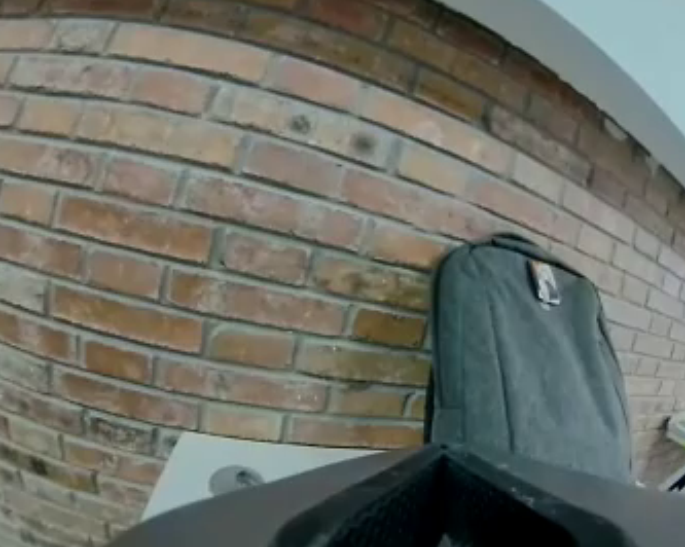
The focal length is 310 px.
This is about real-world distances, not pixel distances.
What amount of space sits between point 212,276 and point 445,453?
1.218ft

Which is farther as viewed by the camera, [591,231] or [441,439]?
[591,231]

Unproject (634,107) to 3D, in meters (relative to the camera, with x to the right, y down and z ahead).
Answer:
(0.442, -0.288, 0.325)

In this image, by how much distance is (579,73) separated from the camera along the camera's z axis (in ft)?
1.10

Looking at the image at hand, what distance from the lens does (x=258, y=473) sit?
0.36 meters

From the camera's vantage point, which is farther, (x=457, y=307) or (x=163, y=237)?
(x=163, y=237)

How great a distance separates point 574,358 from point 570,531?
0.32 metres

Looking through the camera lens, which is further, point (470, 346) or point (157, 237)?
point (157, 237)

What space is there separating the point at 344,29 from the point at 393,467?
1.602 feet

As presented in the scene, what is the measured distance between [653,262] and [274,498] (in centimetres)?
82.8

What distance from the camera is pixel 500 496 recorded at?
0.207 ft

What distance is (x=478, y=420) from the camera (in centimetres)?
22.8

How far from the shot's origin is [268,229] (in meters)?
0.40

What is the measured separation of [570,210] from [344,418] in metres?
0.52

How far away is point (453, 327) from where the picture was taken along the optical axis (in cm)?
29.2

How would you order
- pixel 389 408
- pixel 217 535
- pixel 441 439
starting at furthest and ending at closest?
pixel 389 408
pixel 441 439
pixel 217 535

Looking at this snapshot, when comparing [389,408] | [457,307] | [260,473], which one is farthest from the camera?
[389,408]

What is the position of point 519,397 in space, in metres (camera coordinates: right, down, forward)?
(0.155, 0.114, 0.234)

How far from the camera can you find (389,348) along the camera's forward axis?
17.08 inches

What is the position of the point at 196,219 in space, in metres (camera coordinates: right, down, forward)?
(-0.182, -0.067, 0.391)

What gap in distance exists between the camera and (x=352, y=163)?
0.40 meters

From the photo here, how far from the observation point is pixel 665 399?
1.795 feet

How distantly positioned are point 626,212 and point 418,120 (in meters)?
0.47
